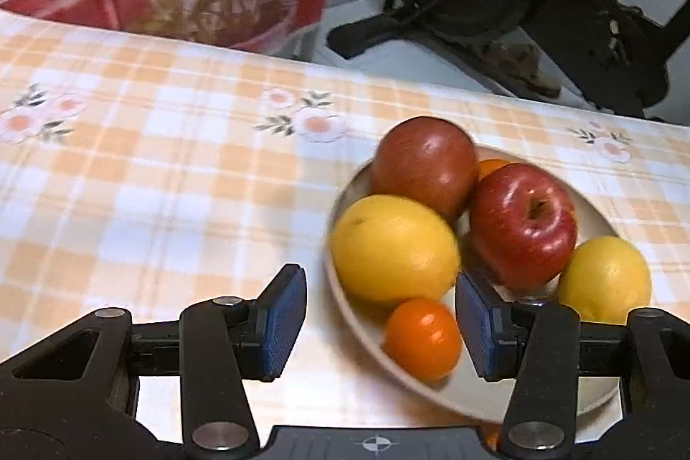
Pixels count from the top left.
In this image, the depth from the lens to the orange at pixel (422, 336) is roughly 22.8 cm.
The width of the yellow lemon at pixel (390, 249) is 6.1 cm.
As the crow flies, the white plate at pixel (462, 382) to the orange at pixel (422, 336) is 4.4 cm.
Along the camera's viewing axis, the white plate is 24.8 cm out.
